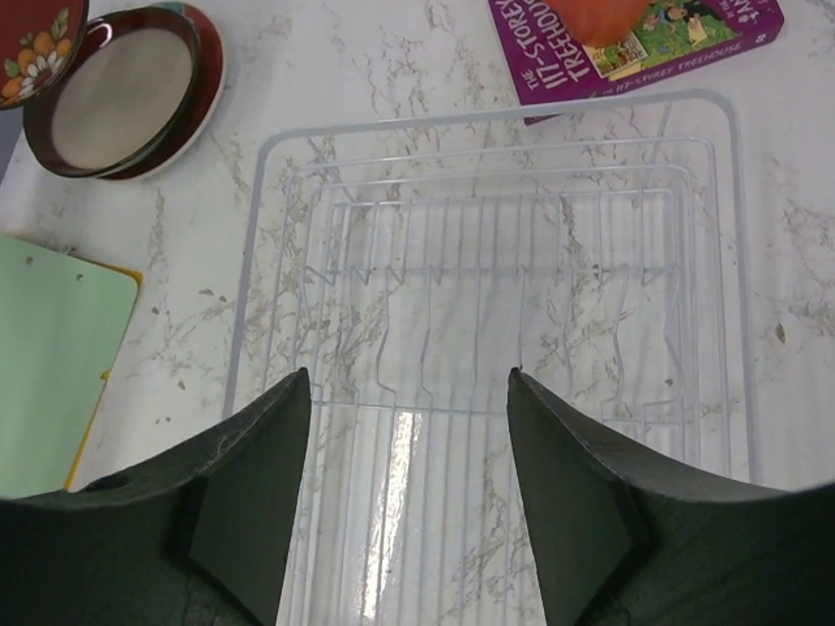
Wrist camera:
Input: Should the jaws be shifted right to match up with the purple book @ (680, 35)?
Output: Yes.
Input: How far off are the gripper fingertips from the small floral plate @ (42, 31), in inches?
Output: 17.3
Input: By how much should the gripper move forward to bring its tips level with the purple book, in inches?
Output: 13.2
